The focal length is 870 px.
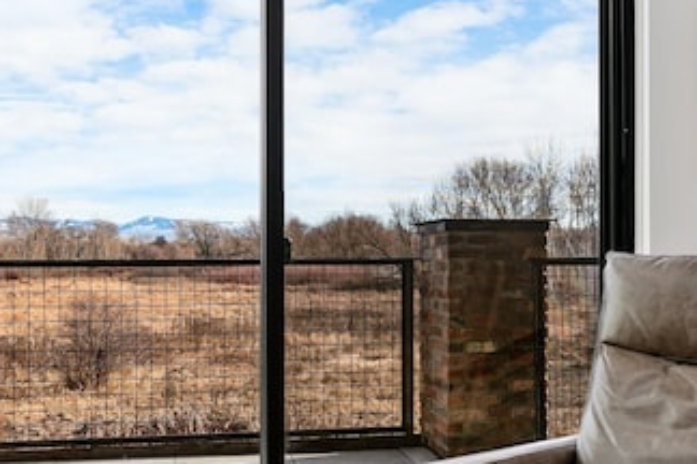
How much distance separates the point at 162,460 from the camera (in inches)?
150

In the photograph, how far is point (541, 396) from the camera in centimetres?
303

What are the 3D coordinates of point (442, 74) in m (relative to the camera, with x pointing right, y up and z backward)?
(0.31, 0.53, -2.95)

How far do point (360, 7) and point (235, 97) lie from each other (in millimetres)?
601

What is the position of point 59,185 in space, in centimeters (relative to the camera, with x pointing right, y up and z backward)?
(-115, 18, -341)

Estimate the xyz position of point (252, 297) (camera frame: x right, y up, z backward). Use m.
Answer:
(-0.39, -0.27, -3.50)

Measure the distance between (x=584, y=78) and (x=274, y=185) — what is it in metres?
1.17

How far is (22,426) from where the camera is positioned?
3.75 metres

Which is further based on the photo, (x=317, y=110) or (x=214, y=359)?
(x=214, y=359)

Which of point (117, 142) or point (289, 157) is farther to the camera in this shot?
point (117, 142)

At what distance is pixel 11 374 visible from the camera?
3.68 m

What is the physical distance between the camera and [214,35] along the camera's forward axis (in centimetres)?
338

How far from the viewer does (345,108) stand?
9.49 feet

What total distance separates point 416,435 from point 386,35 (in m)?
1.38

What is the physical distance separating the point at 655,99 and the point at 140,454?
259 cm

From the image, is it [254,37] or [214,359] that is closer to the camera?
[254,37]

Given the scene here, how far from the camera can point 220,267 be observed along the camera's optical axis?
3.62 metres

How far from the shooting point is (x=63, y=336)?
380 cm

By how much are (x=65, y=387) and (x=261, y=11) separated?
2.00 m

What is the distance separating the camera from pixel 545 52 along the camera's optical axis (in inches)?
120

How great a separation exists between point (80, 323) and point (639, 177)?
7.92ft
